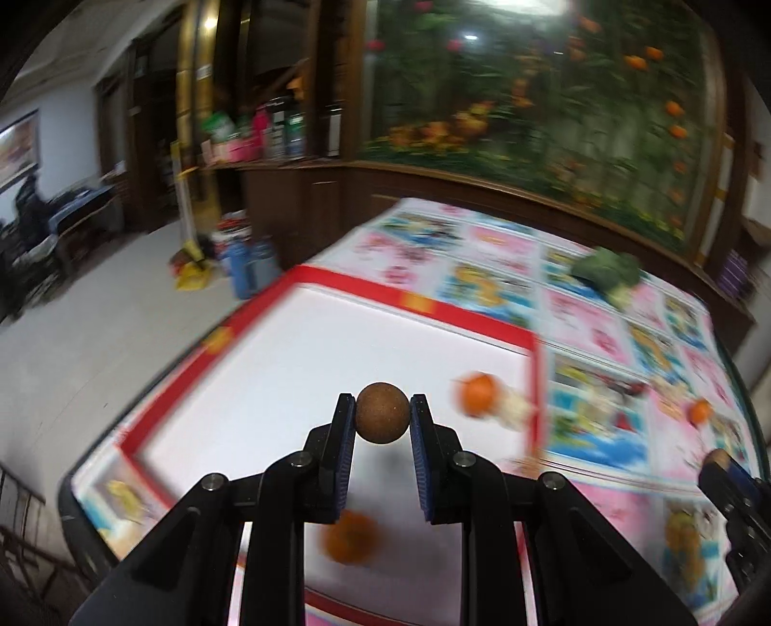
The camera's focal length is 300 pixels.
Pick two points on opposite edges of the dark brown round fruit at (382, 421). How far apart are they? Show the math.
Actual size: about 2.5 cm
Edge pixels: (382, 382), (382, 443)
Apparent size = 443 - 382 = 61 px
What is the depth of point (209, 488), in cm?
6.2
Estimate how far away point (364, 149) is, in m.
1.290
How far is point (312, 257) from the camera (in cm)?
155.4
